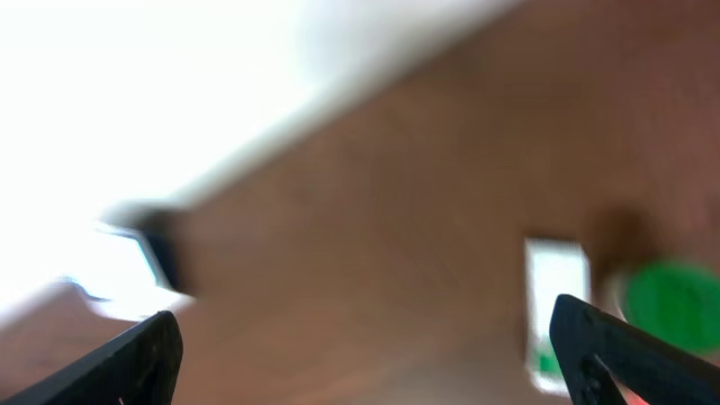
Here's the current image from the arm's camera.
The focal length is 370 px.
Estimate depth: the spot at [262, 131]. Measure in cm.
51.8 centimeters
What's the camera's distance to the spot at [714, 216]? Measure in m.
0.360 meters
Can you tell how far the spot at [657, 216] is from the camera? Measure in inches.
14.8 inches
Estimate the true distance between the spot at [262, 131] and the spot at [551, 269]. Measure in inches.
15.9 inches
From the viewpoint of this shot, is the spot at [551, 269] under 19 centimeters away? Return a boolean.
false
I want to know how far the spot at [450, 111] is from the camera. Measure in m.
0.488 meters
